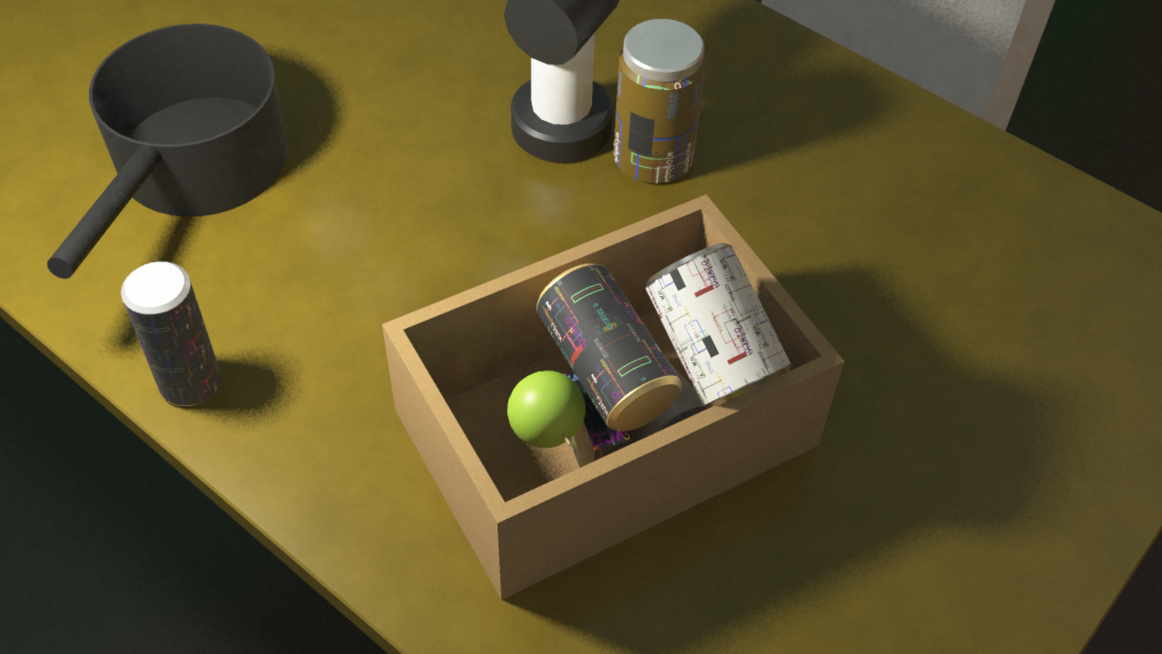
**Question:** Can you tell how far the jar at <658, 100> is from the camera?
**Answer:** about 47.3 inches

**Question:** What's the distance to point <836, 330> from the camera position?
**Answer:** about 46.8 inches

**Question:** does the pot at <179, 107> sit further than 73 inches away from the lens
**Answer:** no

